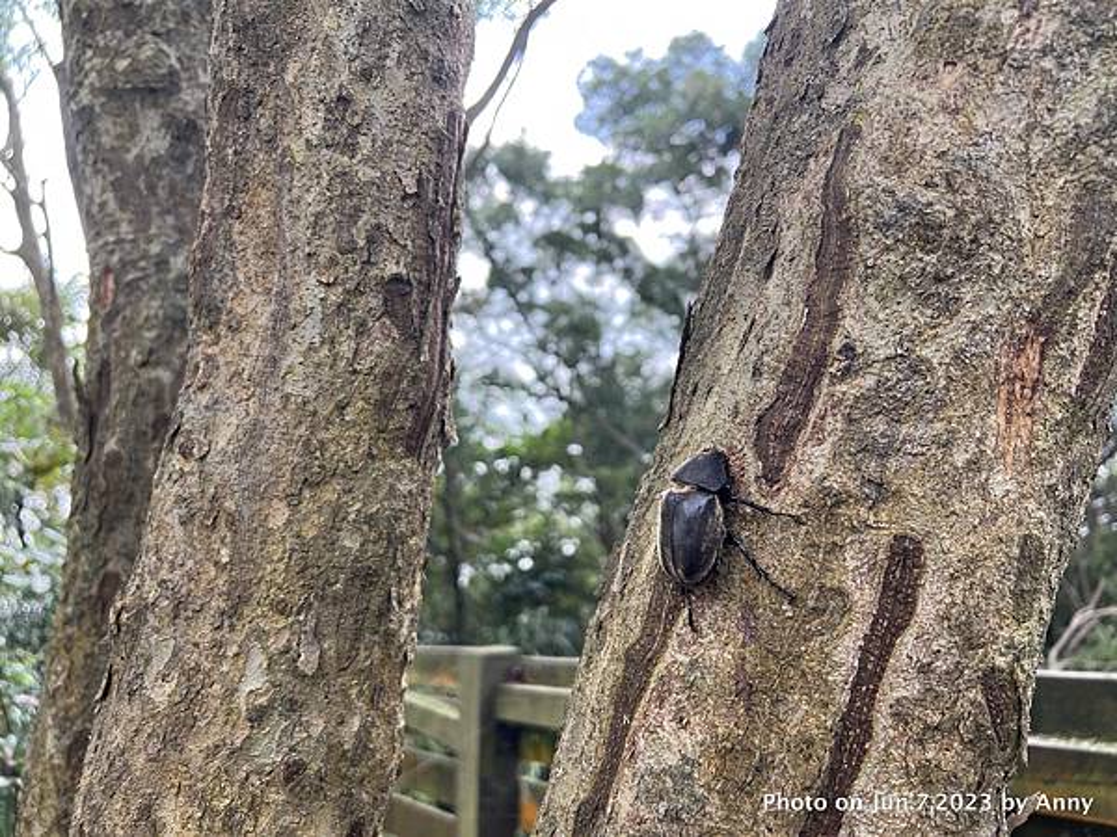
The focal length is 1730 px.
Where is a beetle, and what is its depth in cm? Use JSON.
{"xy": [704, 523], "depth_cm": 56.0}
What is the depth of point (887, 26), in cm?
61.2
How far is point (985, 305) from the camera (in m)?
0.570
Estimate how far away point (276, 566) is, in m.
0.731
